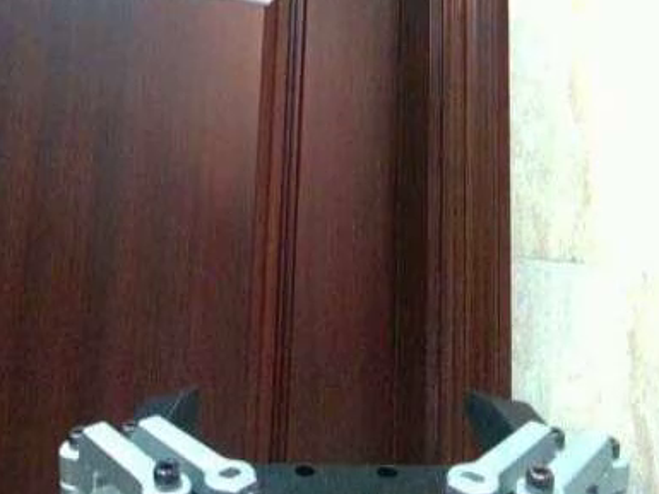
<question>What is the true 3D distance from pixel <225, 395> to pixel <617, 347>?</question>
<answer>40.6 cm</answer>
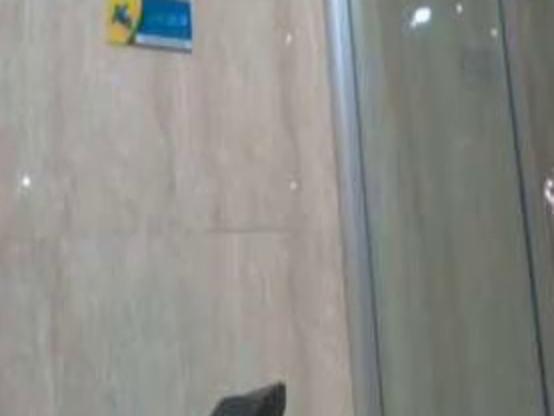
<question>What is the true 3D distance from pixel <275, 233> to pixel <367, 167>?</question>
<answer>17.4 cm</answer>
